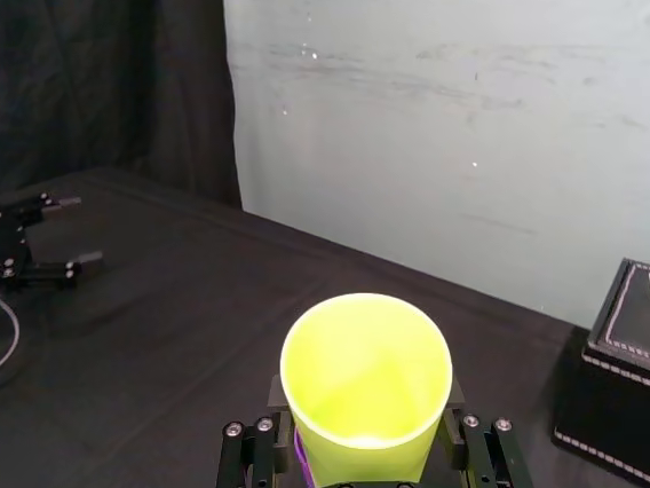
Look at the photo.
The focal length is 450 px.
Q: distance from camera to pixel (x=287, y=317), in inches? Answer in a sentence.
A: The depth is 17.9 inches.
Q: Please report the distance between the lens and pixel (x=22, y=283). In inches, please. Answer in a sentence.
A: The depth is 14.5 inches.
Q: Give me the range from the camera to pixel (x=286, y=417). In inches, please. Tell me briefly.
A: Close to 6.3 inches.
